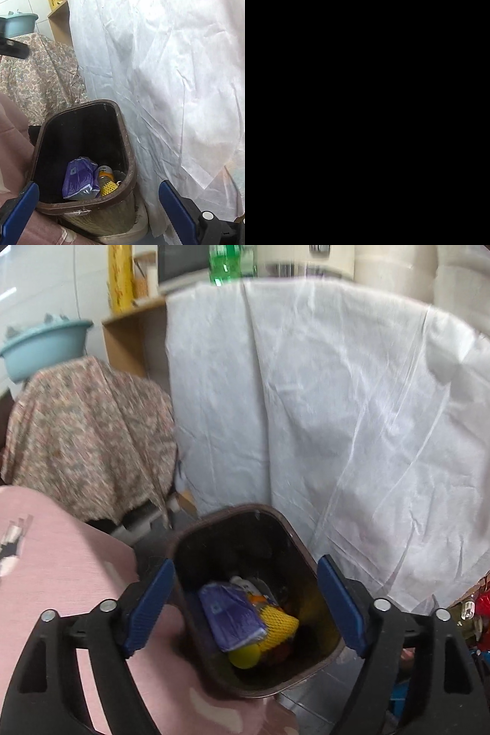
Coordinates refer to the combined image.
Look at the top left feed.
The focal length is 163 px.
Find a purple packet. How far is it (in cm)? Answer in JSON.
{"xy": [79, 178], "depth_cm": 44.4}
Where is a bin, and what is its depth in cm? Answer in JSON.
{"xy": [125, 138], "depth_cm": 31.0}
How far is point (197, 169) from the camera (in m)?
0.207
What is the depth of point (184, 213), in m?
0.074
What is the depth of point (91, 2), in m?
0.362
